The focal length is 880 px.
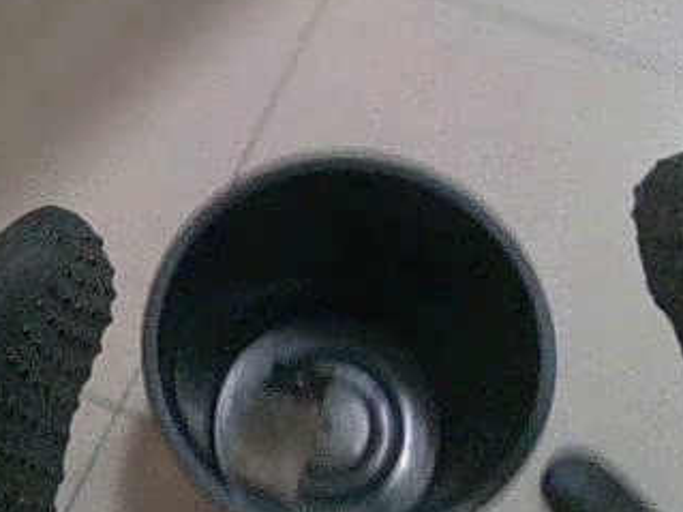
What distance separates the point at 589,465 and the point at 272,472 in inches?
10.12

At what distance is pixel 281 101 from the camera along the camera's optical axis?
839 mm

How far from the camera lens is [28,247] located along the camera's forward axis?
90mm

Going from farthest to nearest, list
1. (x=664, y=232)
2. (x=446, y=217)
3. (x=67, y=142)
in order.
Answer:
1. (x=67, y=142)
2. (x=446, y=217)
3. (x=664, y=232)

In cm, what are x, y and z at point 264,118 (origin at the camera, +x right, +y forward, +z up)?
(-7.6, 83.3, 13.3)

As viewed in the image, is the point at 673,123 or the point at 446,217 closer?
the point at 446,217

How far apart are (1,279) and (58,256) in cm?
1.3

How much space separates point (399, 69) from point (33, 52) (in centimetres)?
36.8

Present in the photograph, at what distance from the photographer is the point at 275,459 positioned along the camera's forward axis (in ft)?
2.338

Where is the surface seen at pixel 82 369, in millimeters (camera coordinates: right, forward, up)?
(-29, 96, -12)

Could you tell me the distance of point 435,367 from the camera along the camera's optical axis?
0.729 m

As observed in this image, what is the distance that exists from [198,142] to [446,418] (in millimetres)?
342

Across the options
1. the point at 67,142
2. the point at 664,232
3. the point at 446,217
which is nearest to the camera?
the point at 664,232

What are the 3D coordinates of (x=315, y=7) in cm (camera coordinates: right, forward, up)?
(-2.7, 87.5, 25.6)

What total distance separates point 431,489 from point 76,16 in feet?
1.864

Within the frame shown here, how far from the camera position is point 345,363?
0.739 meters

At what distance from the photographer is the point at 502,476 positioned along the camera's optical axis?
520 millimetres

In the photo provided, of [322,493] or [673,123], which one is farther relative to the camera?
[673,123]

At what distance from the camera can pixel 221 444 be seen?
0.714 m

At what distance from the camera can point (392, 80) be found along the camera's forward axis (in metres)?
0.853

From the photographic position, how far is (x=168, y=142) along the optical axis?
82.1 cm

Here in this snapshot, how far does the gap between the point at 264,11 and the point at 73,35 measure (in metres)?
0.195
